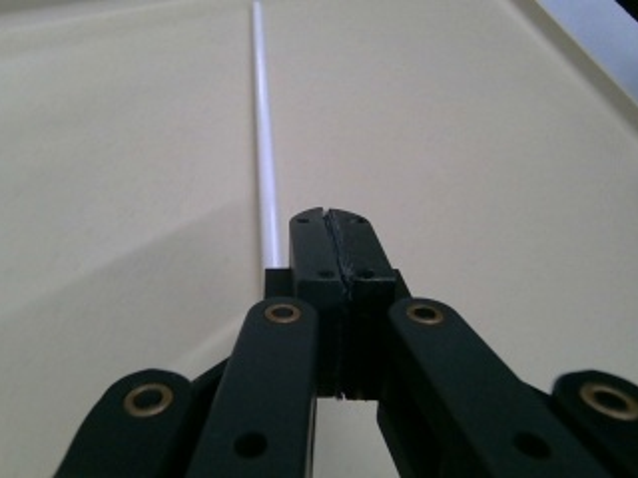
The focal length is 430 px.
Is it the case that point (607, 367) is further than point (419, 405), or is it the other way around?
point (607, 367)

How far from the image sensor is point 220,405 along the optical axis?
0.175 ft

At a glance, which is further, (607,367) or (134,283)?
(607,367)

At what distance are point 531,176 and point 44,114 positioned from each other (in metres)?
0.21

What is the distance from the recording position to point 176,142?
136mm

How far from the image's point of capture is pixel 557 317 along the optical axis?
0.19 m

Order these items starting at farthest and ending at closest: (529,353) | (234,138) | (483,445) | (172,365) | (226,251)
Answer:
(529,353) → (234,138) → (226,251) → (172,365) → (483,445)

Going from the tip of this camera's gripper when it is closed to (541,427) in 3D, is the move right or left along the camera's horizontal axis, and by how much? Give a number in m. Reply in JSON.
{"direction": "right", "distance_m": 0.025}

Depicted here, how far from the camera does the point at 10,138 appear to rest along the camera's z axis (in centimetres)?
11.1

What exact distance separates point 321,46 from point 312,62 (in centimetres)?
1.4

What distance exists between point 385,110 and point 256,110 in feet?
0.21

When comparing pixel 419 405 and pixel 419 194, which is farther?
pixel 419 194

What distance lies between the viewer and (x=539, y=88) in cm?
27.1

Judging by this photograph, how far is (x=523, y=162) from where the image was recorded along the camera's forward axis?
0.744 feet

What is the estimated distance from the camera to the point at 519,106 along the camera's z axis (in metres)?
0.25

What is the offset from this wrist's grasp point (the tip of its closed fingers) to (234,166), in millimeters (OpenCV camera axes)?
(-29, -31, 29)

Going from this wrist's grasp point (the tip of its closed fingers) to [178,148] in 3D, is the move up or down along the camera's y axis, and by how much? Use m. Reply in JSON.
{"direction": "up", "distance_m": 0.036}

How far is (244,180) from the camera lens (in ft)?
0.46

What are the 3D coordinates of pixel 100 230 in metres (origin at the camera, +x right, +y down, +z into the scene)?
(-0.059, -0.002, 0.112)

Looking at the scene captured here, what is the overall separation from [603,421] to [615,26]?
441mm

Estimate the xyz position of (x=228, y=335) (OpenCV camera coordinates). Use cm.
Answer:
(-2.5, 2.6, 11.6)

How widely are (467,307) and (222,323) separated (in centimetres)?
9.3

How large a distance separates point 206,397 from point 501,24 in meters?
0.31

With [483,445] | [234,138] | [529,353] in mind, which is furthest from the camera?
[529,353]

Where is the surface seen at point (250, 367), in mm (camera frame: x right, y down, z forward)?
(-10, 18, 60)

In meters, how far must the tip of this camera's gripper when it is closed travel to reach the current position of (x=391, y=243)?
0.05

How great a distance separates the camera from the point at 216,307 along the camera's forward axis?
0.12 m
